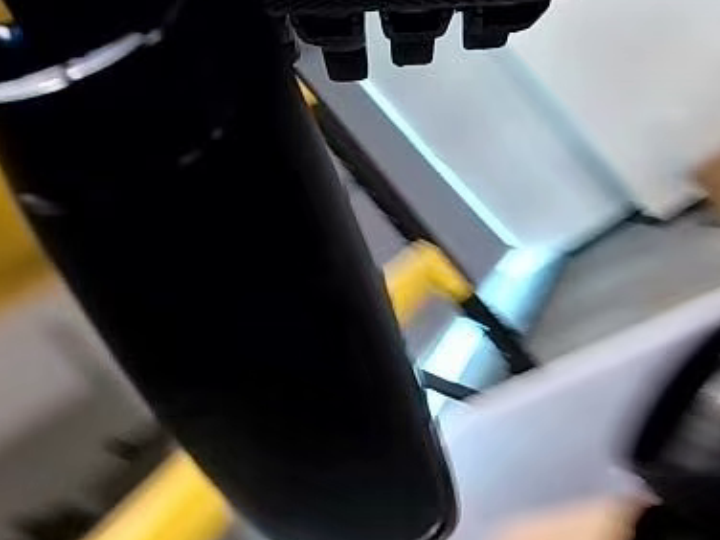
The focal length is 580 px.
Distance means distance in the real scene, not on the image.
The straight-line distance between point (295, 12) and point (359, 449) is 6.8 centimetres.
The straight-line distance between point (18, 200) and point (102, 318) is 1.8 centimetres.
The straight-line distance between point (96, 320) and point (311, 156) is 3.5 centimetres.
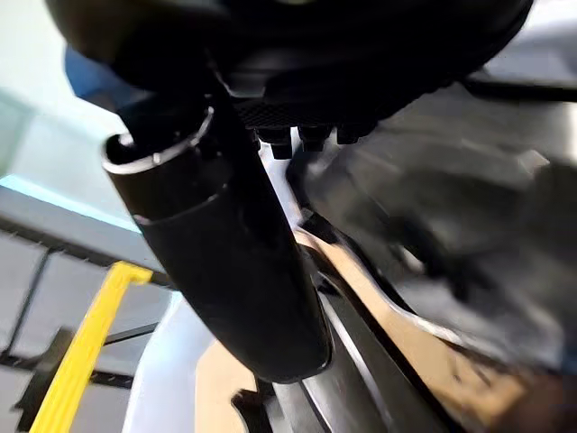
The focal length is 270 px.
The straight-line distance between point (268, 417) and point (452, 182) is 20.5 centimetres.
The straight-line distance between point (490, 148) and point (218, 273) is 15.3 centimetres.
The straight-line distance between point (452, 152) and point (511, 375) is 11.3 centimetres.
